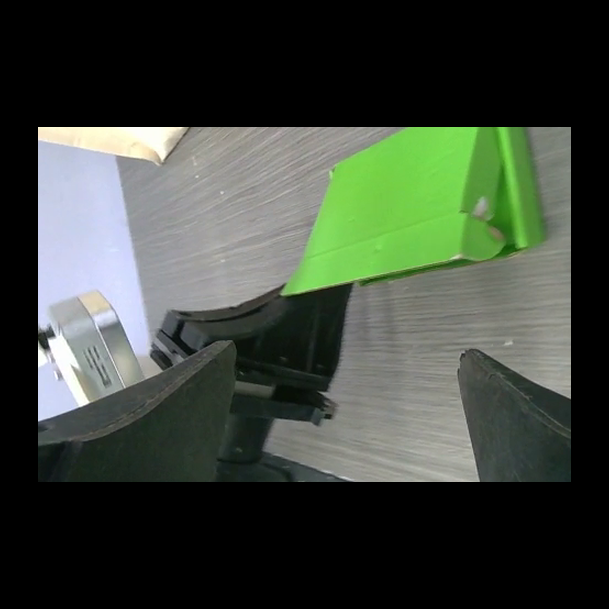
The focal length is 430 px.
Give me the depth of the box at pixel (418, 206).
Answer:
8.1 inches
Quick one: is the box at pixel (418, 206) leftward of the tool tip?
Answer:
no
